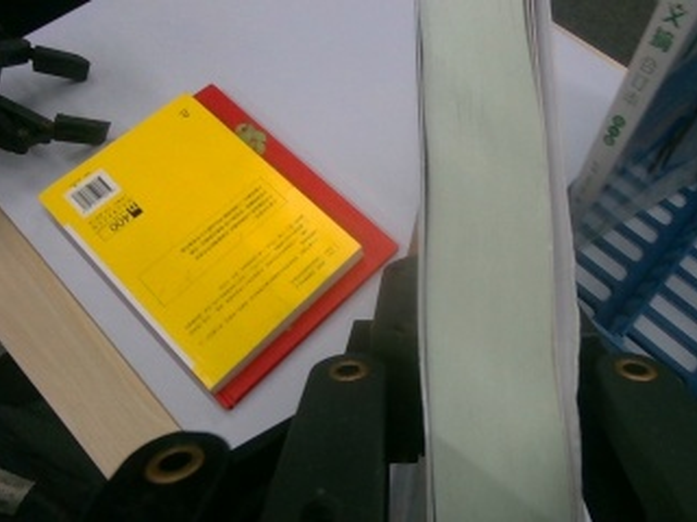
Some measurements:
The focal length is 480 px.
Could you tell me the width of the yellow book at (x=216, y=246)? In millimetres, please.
about 145 millimetres

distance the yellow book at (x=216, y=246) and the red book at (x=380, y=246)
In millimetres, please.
about 123 millimetres

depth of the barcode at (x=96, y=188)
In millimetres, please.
about 374 millimetres

